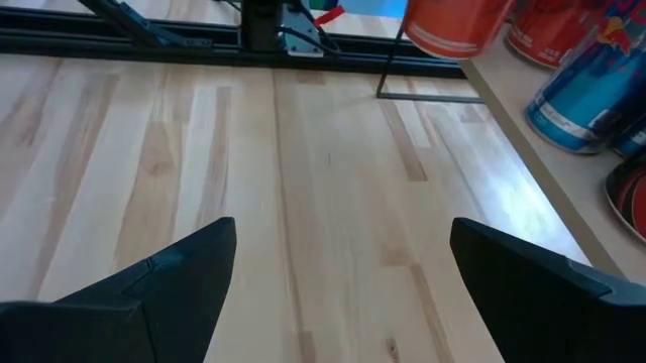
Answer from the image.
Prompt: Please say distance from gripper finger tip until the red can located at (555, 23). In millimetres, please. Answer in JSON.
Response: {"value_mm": 255}

